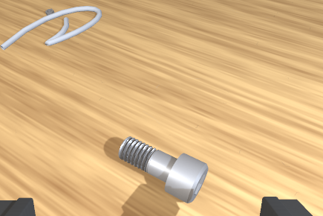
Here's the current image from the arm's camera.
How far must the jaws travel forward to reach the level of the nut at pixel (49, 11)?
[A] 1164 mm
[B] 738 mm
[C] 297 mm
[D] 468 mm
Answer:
C
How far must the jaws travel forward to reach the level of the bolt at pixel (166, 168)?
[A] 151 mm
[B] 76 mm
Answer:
B
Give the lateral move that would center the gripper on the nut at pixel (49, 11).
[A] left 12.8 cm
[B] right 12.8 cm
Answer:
A
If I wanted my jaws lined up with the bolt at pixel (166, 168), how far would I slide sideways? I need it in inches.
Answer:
Right 0.6 in.
